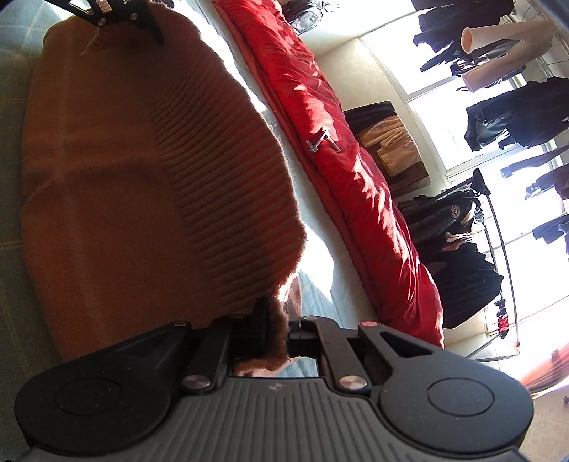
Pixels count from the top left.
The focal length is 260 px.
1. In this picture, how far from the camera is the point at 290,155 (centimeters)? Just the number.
64.0
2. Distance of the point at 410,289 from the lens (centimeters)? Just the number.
67.1
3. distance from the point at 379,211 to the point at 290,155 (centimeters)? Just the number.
28.5
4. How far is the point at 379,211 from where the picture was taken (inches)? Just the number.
27.0
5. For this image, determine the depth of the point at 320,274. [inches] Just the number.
20.4
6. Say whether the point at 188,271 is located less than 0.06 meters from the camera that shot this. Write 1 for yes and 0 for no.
0
